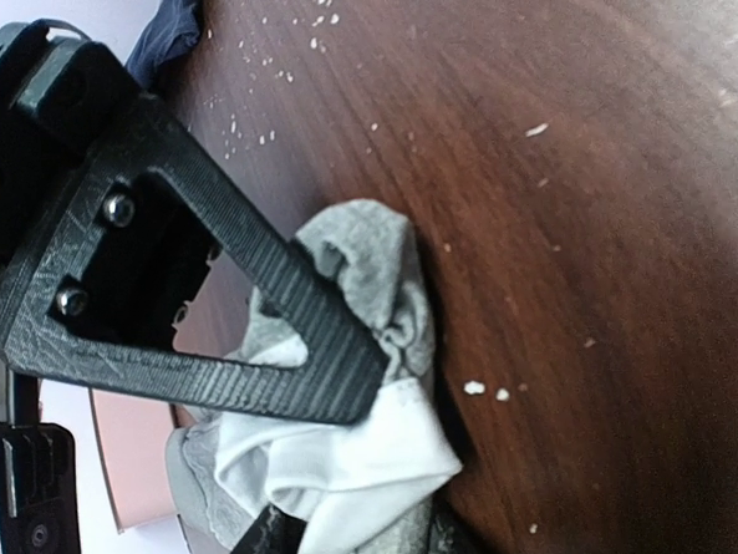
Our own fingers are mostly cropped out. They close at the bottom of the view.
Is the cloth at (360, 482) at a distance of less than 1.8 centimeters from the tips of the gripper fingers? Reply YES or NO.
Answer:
NO
